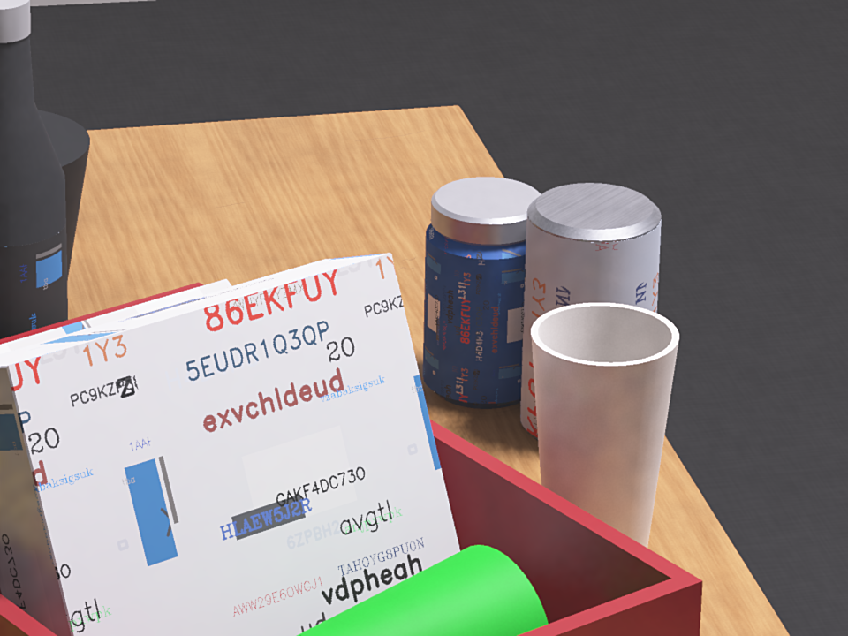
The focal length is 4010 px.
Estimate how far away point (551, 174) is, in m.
4.167
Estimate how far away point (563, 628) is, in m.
1.682
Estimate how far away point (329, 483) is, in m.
1.770
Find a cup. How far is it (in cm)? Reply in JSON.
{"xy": [603, 408], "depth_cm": 183.4}
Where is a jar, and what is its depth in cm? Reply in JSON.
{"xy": [476, 291], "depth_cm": 200.6}
